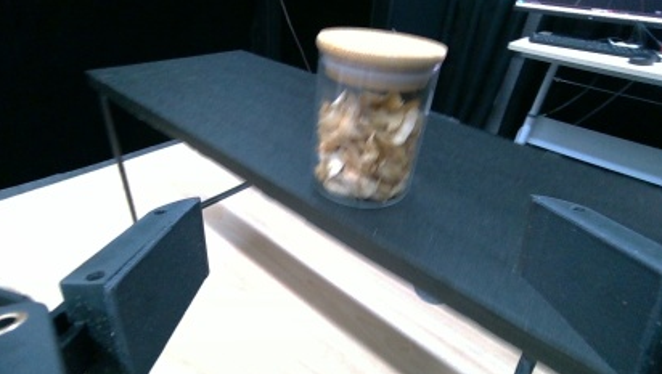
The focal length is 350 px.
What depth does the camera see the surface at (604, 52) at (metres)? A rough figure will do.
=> ~1.47 metres
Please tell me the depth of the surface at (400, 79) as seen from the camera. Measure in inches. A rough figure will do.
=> ~8 inches
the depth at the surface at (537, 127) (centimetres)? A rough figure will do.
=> ~175 centimetres
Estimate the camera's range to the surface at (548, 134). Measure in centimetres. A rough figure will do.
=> ~172 centimetres
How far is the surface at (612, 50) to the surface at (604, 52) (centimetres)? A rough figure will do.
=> ~3 centimetres
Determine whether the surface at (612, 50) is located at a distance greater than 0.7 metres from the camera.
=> yes
